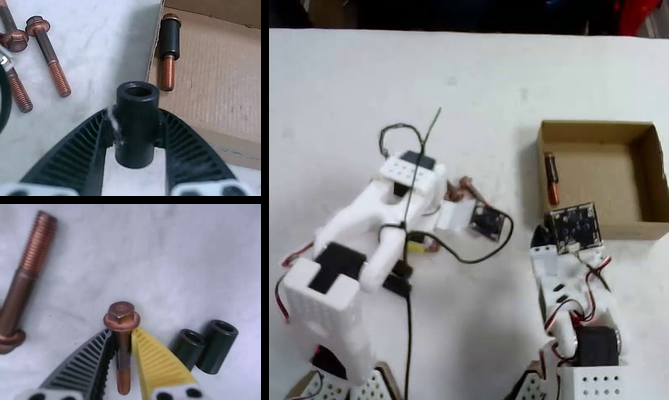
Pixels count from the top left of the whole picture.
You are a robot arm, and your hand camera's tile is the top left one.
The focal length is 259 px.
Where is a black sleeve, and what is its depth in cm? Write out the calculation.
Pixel: (137, 123)
Edges: (134, 81), (134, 168)
Size in the image = 168 − 81 = 87 px
True size ≈ 4.1 cm
Depth = focal length × true size / size in the image = 259 × 4.1 / 87 = 12.2 cm
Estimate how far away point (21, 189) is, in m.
0.076
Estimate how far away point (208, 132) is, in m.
0.159
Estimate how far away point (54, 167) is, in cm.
8.9
